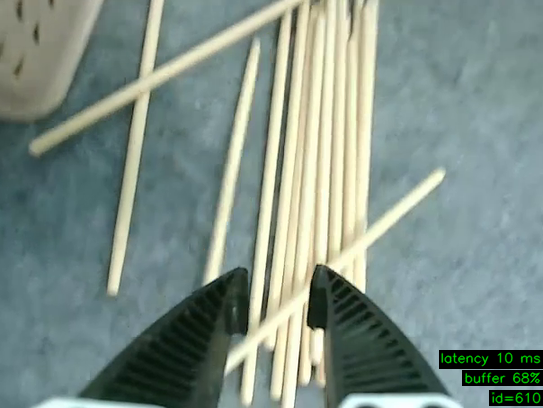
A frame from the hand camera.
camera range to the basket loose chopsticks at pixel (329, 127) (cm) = 22
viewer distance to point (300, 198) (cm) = 21
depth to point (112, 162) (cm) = 20
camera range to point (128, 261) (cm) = 19
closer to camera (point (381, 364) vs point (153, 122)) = point (381, 364)
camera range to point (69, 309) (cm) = 19
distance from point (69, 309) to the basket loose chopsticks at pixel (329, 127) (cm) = 16
